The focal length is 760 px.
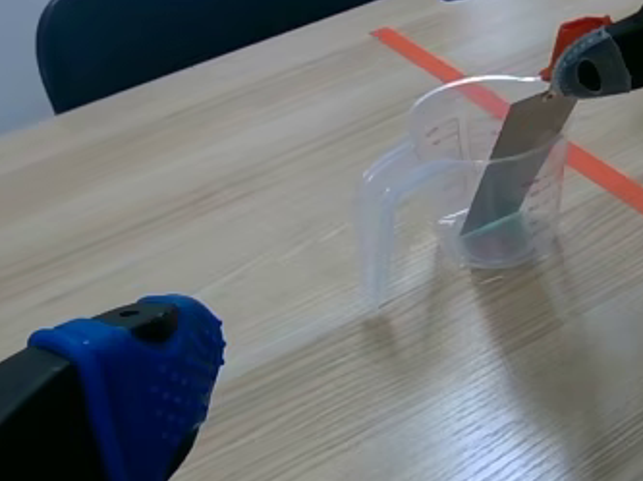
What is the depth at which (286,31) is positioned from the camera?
2.619ft

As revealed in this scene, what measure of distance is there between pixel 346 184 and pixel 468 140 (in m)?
0.11

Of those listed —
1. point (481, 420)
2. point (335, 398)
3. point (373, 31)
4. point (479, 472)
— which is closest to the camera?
point (479, 472)

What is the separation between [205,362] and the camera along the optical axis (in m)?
0.11

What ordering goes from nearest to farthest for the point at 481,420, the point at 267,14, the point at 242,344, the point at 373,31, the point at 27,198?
the point at 481,420
the point at 242,344
the point at 27,198
the point at 373,31
the point at 267,14

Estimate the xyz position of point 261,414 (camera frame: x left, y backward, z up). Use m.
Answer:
(0.030, -0.394, -0.090)

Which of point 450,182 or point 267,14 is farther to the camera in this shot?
point 267,14

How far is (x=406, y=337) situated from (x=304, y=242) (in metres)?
0.12

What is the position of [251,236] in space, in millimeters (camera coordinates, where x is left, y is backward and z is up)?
(44, -516, 2)

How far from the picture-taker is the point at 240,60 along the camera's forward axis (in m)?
0.73

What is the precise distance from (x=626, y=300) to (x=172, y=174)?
349mm

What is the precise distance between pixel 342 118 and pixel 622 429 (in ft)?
1.17

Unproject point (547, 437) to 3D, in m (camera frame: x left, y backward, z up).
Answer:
(-0.106, -0.341, -0.093)

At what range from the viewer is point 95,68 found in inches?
28.94

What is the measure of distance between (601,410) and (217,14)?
0.57 m

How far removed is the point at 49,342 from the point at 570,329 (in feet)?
1.12

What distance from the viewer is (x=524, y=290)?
1.375ft

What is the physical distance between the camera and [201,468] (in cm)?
37.6

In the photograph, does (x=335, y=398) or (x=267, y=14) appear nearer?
(x=335, y=398)

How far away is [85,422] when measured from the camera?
0.09 metres

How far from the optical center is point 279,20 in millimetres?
795

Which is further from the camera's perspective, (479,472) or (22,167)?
(22,167)

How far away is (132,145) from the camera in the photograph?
0.64 metres
